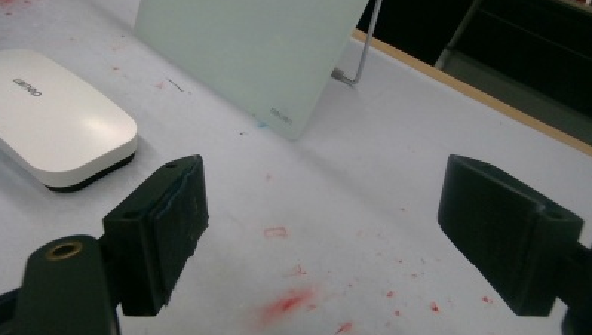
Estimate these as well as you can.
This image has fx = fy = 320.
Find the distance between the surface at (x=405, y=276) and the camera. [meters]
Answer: 0.200 m.
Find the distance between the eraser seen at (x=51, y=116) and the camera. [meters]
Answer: 0.190 m.
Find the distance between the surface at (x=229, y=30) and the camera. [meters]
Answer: 0.271 m.
